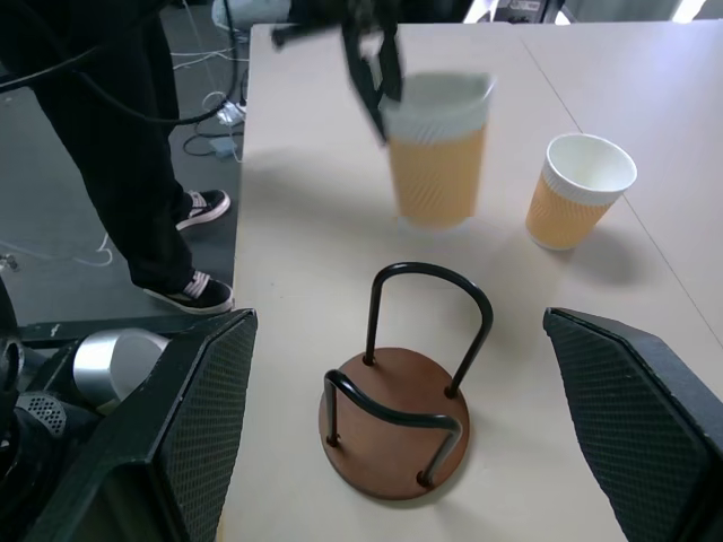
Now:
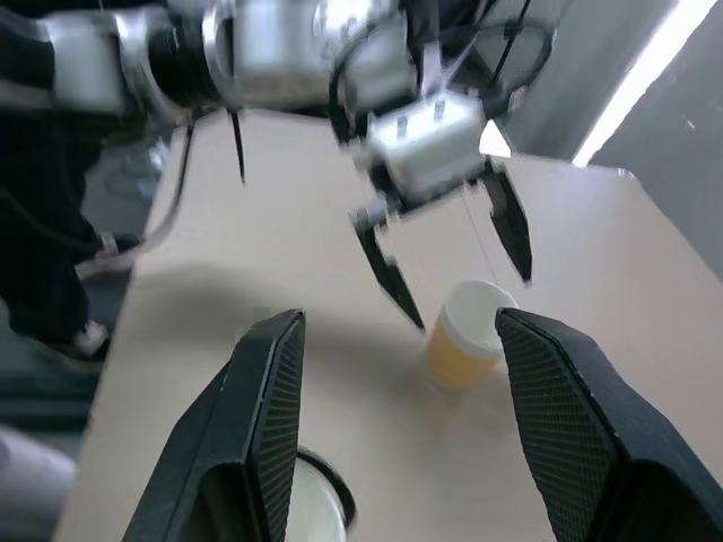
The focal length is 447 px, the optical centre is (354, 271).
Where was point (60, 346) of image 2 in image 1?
[175, 296]
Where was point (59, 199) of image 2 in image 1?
[153, 155]
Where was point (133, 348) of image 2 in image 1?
[253, 243]
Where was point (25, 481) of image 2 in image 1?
hidden
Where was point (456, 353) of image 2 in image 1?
[563, 207]
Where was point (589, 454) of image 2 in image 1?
on the gripper
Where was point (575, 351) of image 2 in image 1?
on the gripper
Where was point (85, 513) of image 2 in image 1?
hidden
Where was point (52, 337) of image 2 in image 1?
[168, 287]
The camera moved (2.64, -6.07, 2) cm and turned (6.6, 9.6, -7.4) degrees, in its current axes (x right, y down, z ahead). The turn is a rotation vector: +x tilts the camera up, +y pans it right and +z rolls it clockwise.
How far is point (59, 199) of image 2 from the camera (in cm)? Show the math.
Match in image 1: (153, 155)
Lens distortion: small
With the camera's turn undone = (153, 155) rotated by (-6.6, -9.6, 7.4) degrees = (77, 169)
Parallax in y = 169 - 199 = -30 px
Pixels from centre = 169 - 271 = -102 px
Depth = (focal length * move down - pixels from centre * move ahead) / parallax = (447 * (-6.07) - (-102) * 2) / (-30) = (-2713.29 - (-204)) / (-30) = -2509.29 / (-30) = 83.6 cm
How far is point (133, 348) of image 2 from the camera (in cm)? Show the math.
Match in image 1: (253, 243)
Lens distortion: small
With the camera's turn undone = (253, 243) rotated by (-6.6, -9.6, 7.4) degrees = (172, 276)
Parallax in y = 276 - 348 = -72 px
Pixels from centre = 276 - 271 = 5 px
Depth = (focal length * move down - pixels from centre * move ahead) / parallax = (447 * (-6.07) - 5 * 2) / (-72) = (-2713.29 - 10) / (-72) = -2723.29 / (-72) = 37.8 cm
